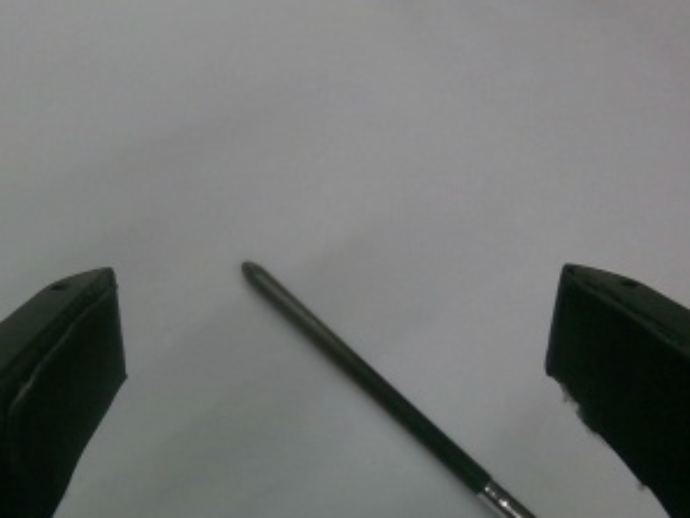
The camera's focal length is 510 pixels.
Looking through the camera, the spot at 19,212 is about 16.8 centimetres away.
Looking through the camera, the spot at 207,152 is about 19.7 centimetres away.
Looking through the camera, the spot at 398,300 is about 18.5 centimetres away.
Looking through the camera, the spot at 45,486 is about 6.4 centimetres away.
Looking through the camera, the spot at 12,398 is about 5.7 centimetres away.
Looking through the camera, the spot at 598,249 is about 21.5 centimetres away.
